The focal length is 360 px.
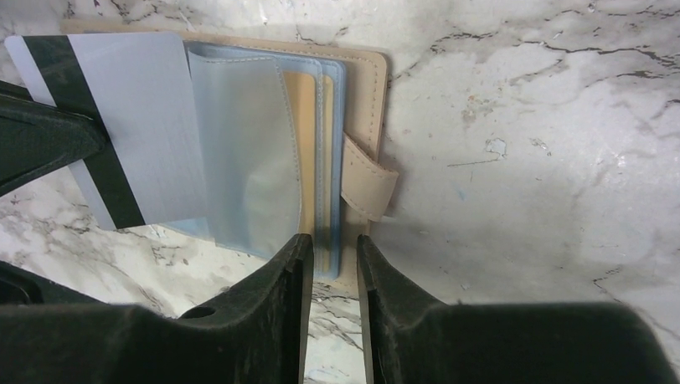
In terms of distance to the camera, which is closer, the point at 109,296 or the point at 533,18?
the point at 533,18

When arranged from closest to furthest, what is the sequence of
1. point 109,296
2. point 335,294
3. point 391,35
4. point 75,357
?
point 75,357 < point 391,35 < point 335,294 < point 109,296

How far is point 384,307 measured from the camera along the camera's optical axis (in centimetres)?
7.4

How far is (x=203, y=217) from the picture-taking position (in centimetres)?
17.8

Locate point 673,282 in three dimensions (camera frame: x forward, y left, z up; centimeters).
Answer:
(11.4, -10.9, -2.9)

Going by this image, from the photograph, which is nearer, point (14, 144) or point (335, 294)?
point (14, 144)

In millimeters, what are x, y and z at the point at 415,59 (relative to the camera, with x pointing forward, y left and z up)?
(121, -25, 44)

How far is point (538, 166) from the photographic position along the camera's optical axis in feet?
0.39

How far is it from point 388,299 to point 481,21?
0.09 meters

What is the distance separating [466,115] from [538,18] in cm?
3.4

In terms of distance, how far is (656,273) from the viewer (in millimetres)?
115

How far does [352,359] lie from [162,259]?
0.13 metres

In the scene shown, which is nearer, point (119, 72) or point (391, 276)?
point (391, 276)

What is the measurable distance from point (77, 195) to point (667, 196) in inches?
11.94

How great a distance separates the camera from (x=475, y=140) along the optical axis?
123mm

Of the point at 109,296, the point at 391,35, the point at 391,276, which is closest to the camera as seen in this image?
the point at 391,276

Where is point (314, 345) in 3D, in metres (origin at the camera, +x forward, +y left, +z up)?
(0.201, 0.014, -0.085)

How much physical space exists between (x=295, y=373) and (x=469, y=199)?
83 mm

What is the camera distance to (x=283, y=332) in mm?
87

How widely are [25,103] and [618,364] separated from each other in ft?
0.56

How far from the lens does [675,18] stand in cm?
9.1

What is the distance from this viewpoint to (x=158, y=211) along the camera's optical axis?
0.544 ft

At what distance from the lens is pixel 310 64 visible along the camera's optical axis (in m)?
0.12
